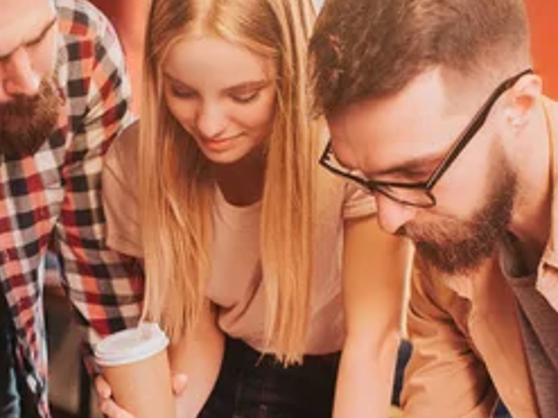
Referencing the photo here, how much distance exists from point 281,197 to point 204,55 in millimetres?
239

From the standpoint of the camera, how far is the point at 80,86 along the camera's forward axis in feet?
6.84

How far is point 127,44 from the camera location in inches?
204

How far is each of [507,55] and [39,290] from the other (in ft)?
3.45

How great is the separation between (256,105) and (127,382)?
428 mm

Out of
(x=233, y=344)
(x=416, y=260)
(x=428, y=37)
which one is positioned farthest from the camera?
(x=233, y=344)

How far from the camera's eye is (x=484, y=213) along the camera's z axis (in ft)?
4.87

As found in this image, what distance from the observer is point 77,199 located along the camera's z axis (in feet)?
6.92

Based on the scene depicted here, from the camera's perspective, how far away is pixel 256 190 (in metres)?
1.99

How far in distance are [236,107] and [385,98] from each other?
40 cm

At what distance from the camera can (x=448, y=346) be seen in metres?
1.75

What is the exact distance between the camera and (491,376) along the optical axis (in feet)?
5.54

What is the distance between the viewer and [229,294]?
6.54 ft

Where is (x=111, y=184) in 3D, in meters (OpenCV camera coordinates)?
(-0.26, -0.04, 2.04)

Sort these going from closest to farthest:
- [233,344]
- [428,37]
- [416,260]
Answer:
[428,37] < [416,260] < [233,344]

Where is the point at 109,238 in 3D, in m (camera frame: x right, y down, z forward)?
(-0.27, 0.05, 2.07)

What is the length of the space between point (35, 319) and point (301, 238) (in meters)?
0.56

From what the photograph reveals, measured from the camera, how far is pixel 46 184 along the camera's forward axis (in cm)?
205

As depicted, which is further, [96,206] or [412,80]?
[96,206]

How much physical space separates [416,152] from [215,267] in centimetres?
62

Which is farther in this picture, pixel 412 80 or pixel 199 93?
pixel 199 93

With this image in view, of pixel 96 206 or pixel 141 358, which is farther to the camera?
pixel 96 206

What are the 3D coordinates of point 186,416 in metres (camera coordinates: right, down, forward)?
(-0.15, 0.33, 2.03)
